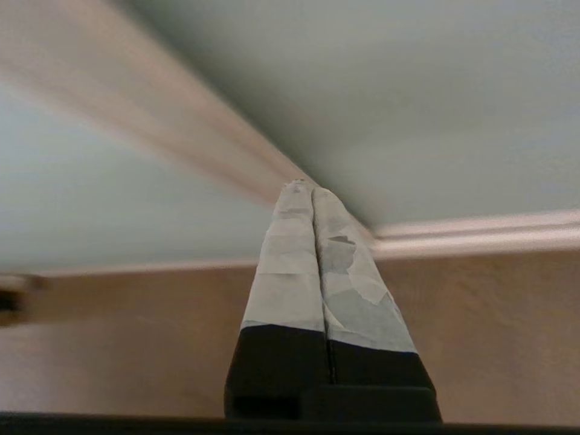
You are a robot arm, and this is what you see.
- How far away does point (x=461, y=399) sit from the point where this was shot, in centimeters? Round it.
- 68 centimeters
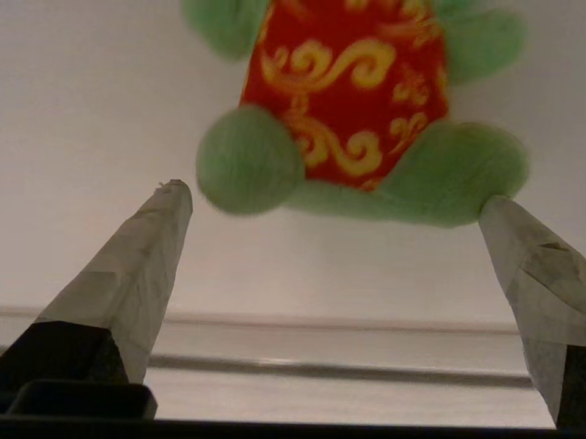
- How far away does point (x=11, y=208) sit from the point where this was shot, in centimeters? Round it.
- 23 centimeters
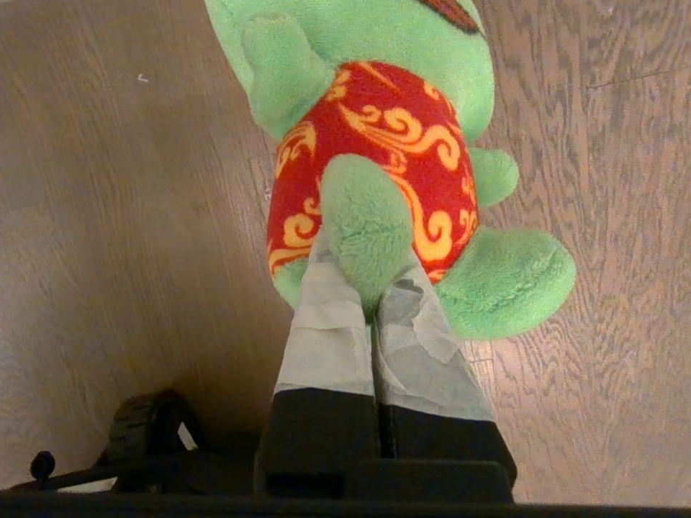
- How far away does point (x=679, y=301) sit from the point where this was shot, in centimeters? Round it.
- 61 centimeters
